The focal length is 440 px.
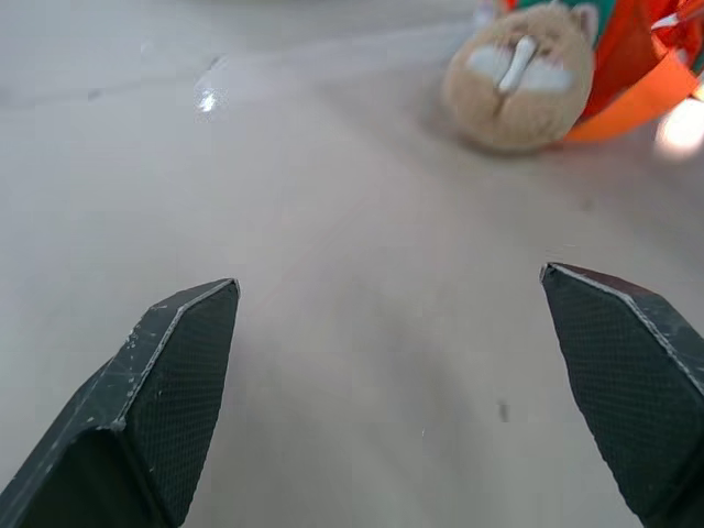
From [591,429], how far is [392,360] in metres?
0.08

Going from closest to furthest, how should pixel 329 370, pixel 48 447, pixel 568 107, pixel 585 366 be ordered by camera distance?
pixel 48 447 → pixel 585 366 → pixel 329 370 → pixel 568 107

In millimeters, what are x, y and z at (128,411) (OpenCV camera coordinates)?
(-30, 19, 57)

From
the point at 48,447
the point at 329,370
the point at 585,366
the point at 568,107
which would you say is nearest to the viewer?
the point at 48,447

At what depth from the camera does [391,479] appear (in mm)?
124

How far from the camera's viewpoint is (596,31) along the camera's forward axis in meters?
0.24

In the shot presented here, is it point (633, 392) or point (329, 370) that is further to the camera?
point (329, 370)

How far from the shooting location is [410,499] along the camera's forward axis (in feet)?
0.40

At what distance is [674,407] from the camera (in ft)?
0.20

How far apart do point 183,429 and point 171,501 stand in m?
0.01

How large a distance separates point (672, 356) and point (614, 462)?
0.084 ft

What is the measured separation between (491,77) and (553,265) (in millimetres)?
176

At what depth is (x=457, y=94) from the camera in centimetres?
24.7

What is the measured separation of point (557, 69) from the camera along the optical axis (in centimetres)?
22.7

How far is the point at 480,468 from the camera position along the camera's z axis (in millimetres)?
128

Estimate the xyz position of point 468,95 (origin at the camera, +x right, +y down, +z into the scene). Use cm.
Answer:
(6.5, -9.6, 24.3)

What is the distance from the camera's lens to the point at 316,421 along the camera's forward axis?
12.9 cm

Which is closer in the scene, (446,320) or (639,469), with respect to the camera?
(639,469)

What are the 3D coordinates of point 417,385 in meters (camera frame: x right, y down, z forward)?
(0.022, 0.041, 0.148)

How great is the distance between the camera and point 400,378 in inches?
5.85

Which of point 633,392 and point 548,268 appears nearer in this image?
point 633,392
